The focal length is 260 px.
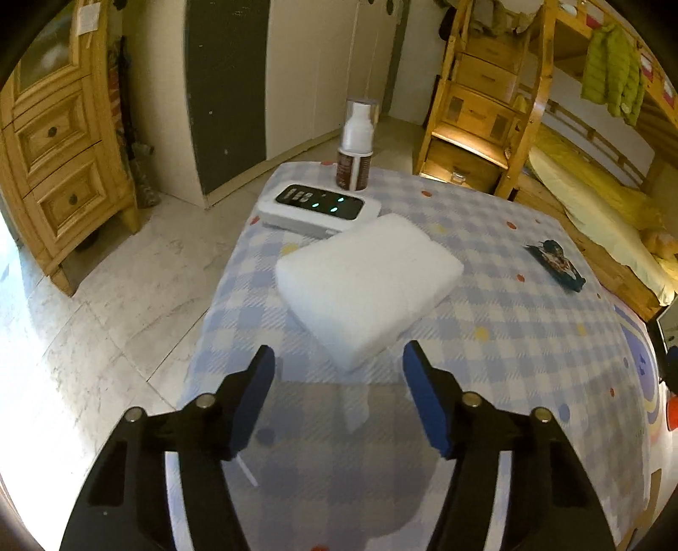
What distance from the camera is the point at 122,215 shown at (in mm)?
699

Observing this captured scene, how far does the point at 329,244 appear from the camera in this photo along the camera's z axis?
0.150 metres

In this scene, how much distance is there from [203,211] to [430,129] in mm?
1064

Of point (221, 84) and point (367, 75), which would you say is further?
point (367, 75)

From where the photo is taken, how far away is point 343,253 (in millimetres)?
146

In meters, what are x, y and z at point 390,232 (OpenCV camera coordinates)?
(0.034, -0.035, 0.165)

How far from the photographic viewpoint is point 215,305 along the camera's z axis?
0.540 feet

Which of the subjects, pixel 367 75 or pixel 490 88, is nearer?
pixel 490 88

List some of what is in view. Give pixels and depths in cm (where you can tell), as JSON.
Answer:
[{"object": "white soft pack", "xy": [369, 284], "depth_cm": 13.5}, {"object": "wooden cabinet", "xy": [55, 140]}, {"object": "spray bottle", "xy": [356, 144], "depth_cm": 21.4}, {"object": "dark snack wrapper", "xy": [555, 265], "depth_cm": 20.1}]

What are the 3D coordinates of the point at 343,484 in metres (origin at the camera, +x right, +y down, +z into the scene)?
(0.002, 0.091, 0.095)

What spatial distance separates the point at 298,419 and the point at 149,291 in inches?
30.04

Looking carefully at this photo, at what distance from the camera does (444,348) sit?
0.148 meters

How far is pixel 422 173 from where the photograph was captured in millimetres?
1293

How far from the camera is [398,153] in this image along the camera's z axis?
1460mm

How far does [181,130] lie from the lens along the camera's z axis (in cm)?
65.1

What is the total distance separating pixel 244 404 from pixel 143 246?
0.967 meters

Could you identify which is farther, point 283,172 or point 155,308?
point 155,308

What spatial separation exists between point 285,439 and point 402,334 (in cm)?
8.9
